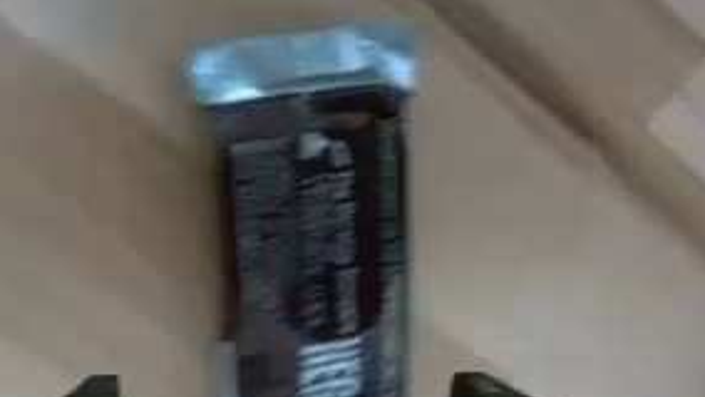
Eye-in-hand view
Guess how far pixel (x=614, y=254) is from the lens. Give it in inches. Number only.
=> 5.3
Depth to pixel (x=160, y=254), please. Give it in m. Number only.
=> 0.125
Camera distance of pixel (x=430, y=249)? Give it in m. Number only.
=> 0.131
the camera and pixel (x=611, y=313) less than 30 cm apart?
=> yes
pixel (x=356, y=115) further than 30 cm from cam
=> no
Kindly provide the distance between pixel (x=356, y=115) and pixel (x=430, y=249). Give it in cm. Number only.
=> 2.7
